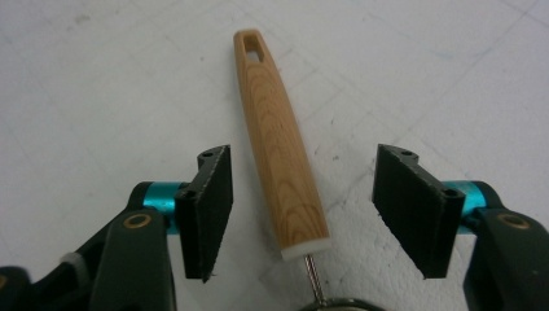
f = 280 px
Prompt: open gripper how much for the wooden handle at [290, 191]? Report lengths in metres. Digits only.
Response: 0.022

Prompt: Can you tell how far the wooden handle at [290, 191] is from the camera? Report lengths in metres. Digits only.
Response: 0.114

